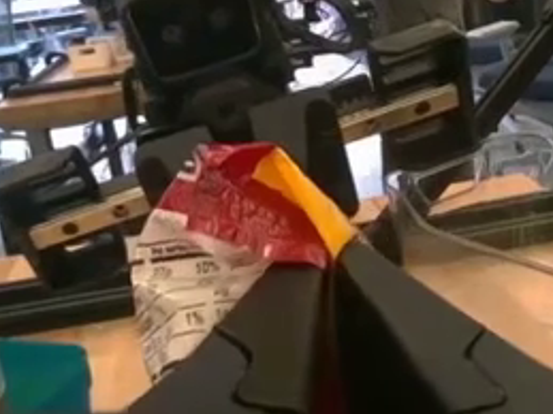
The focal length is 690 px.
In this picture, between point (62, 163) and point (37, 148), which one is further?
point (37, 148)

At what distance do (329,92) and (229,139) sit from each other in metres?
0.042

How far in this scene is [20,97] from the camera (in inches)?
74.20

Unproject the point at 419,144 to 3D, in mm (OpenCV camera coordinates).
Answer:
(58, -26, 283)

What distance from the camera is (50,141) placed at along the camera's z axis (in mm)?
1854

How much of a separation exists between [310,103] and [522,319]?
280 mm

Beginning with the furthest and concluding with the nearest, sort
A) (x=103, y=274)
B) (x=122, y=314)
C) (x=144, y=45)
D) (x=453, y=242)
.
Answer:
(x=122, y=314) → (x=453, y=242) → (x=103, y=274) → (x=144, y=45)

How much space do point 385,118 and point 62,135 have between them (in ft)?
7.610

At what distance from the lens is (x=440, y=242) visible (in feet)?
1.566

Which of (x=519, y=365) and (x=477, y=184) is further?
(x=477, y=184)

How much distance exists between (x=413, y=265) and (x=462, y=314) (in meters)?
0.426

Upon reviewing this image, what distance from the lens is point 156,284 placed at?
10.9cm

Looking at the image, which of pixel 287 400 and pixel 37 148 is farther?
pixel 37 148

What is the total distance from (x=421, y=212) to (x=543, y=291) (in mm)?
138

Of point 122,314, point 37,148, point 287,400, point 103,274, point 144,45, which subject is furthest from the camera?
point 37,148

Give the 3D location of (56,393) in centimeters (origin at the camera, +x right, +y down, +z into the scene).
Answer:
(-12.4, 10.5, 39.8)

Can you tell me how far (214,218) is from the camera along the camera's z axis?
0.106 meters

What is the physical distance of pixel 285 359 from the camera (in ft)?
0.224

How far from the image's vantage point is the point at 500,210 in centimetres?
63.3

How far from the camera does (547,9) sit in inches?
22.95

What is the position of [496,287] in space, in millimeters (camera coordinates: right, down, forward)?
(145, 52, 462)

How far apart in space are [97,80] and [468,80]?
175.6 centimetres

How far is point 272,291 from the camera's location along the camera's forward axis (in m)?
0.086
